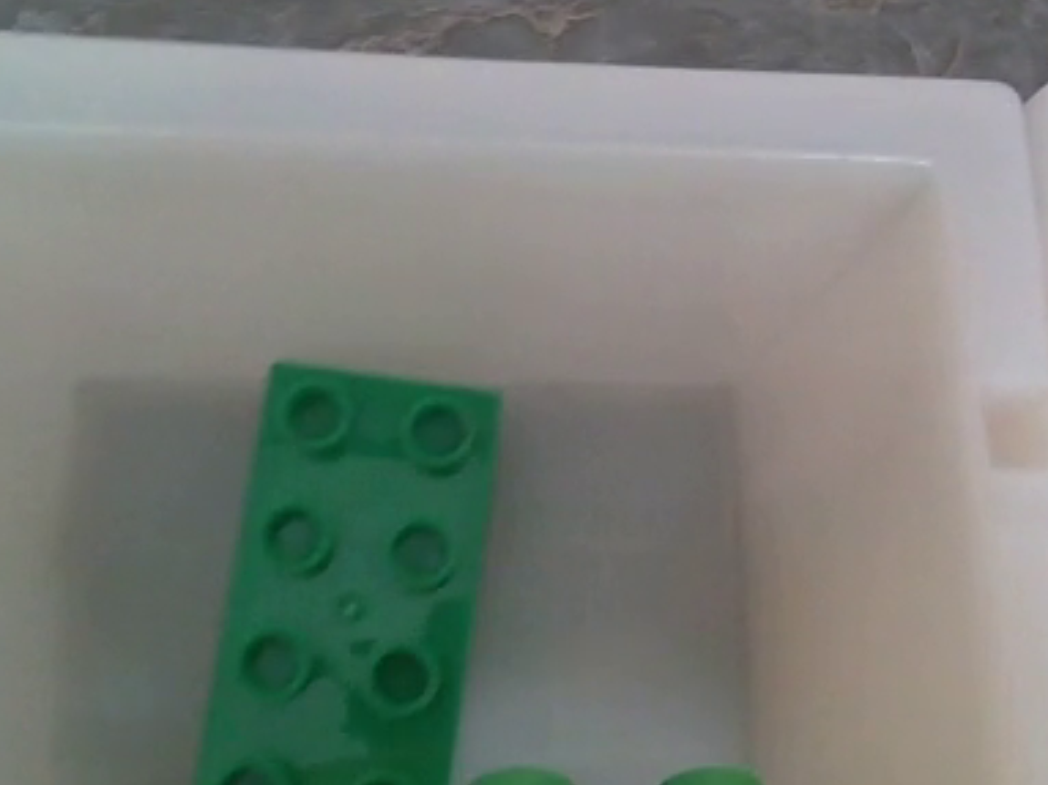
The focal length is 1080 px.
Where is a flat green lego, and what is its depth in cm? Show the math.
Pixel: (348, 594)
Endpoints: (228, 603), (468, 640)
Apparent span = √((468 − 228)² + (640 − 603)²) = 243 px
Real span ≈ 3.1 cm
Distance from the camera = focal length × real span / apparent span = 1080 × 3.1 / 243 = 13.8 cm
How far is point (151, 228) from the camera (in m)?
0.104
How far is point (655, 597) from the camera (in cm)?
16.3
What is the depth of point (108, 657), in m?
0.151
